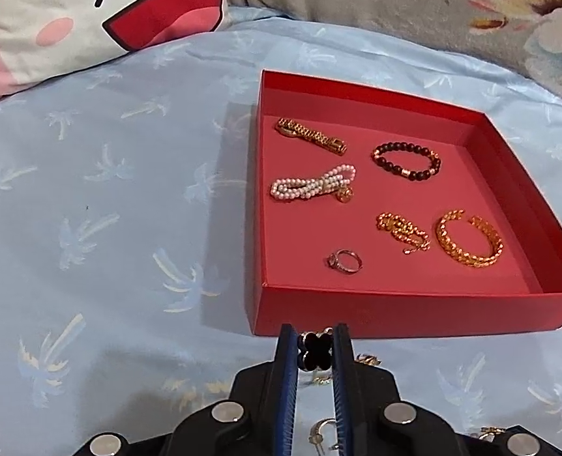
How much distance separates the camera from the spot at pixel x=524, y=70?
The camera is 512 millimeters from the spot at pixel x=524, y=70.

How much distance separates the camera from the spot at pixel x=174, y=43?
The camera is 443 millimeters from the spot at pixel x=174, y=43.

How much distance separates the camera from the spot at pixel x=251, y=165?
The camera is 329 millimeters from the spot at pixel x=251, y=165.

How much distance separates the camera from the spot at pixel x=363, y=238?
The camera is 290 millimeters from the spot at pixel x=363, y=238.

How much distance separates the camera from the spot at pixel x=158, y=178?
The camera is 298 millimeters from the spot at pixel x=158, y=178.

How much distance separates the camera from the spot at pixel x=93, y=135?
The camera is 324 millimeters from the spot at pixel x=93, y=135.

